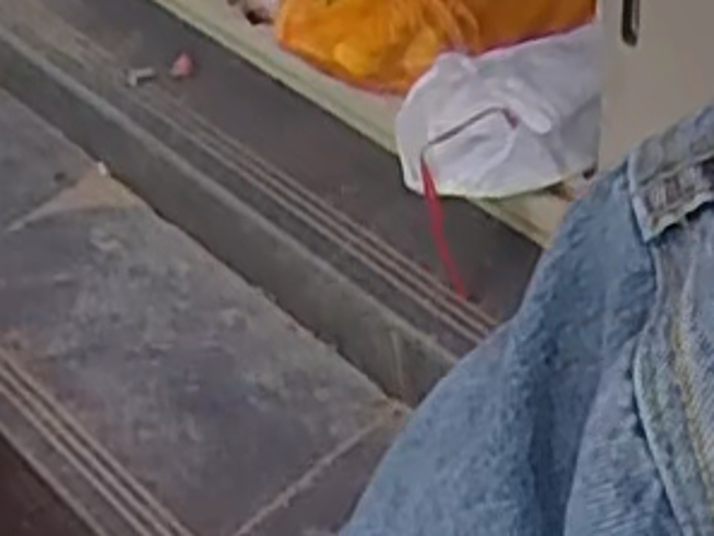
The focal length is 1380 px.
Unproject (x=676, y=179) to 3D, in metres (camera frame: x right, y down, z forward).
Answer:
(0.055, -0.015, 0.236)

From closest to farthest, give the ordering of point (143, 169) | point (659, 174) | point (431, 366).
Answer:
point (659, 174)
point (431, 366)
point (143, 169)

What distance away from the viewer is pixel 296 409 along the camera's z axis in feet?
5.39

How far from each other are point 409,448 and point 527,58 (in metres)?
1.27

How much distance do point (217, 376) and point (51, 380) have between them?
20.3cm

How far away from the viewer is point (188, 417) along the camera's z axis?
1.66 m

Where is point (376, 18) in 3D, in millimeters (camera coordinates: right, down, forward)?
(24, -315, 1725)

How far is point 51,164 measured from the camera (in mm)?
1959

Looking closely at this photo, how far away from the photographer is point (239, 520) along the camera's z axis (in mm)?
1550

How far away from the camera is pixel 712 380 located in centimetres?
21.4

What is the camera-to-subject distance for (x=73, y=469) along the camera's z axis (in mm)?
1612

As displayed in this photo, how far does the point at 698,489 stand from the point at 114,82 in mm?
1584

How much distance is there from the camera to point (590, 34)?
155.5 cm

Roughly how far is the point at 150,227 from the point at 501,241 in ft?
1.78

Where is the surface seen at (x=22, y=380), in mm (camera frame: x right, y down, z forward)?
(-405, 136, 1706)

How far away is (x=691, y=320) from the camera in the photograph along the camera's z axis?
218 mm

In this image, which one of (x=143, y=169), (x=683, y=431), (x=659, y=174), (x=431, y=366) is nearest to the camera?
(x=683, y=431)

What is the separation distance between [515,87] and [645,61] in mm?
180

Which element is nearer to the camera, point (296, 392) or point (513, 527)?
point (513, 527)

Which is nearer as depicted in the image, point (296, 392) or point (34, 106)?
point (296, 392)

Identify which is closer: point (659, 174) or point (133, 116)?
point (659, 174)

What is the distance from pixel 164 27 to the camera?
205.3 cm

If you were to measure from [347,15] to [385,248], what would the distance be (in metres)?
0.32
